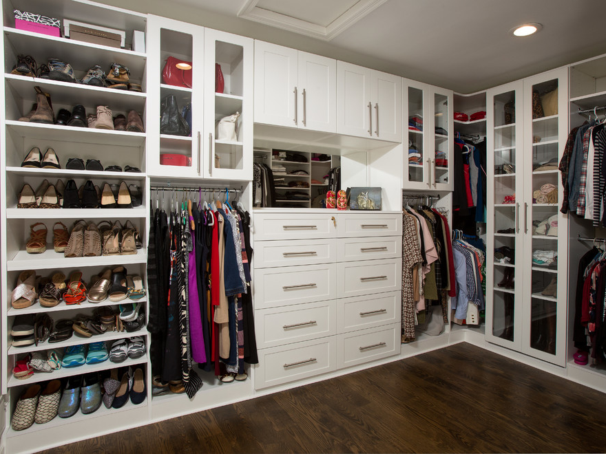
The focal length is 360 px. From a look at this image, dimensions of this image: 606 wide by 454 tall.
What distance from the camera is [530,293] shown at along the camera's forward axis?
9.80 feet

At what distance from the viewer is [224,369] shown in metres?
2.42

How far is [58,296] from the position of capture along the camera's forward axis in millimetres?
2057

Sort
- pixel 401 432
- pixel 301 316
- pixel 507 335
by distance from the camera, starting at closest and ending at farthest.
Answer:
pixel 401 432 < pixel 301 316 < pixel 507 335

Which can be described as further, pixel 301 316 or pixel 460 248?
pixel 460 248

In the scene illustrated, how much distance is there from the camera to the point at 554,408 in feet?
7.50

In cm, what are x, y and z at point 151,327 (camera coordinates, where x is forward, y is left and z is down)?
(208, 87, 58)

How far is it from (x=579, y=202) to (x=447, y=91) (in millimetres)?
1483

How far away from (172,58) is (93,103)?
1.86ft

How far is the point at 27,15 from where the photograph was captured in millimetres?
1930

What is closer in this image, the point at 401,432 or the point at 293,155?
the point at 401,432

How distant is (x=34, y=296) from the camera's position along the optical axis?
199 centimetres

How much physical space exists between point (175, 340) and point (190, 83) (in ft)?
5.13

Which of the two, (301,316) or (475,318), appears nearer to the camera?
(301,316)

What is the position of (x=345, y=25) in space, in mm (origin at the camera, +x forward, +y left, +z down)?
(2465, -293, -1389)

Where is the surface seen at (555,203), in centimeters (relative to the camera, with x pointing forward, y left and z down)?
(283, -202, -18)

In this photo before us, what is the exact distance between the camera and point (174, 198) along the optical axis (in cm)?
252

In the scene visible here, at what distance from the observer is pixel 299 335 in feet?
8.45

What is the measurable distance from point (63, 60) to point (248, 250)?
1590mm

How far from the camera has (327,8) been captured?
236 centimetres

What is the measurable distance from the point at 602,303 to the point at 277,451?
93.0 inches

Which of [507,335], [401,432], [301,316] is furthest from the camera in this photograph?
[507,335]

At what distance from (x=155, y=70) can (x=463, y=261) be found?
9.59 ft
